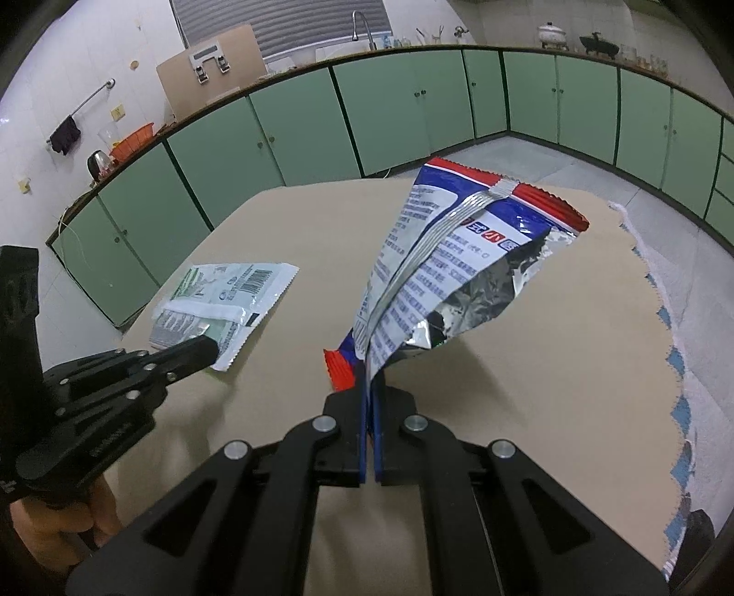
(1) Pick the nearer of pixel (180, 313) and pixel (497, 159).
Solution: pixel (180, 313)
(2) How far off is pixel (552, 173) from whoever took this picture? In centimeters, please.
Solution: 125.7
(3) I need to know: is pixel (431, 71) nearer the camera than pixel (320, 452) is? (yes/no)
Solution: No
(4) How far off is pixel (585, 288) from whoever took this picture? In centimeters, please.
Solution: 16.2
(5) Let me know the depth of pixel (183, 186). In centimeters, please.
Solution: 105.3
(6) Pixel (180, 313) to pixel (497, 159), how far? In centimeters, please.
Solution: 181.8
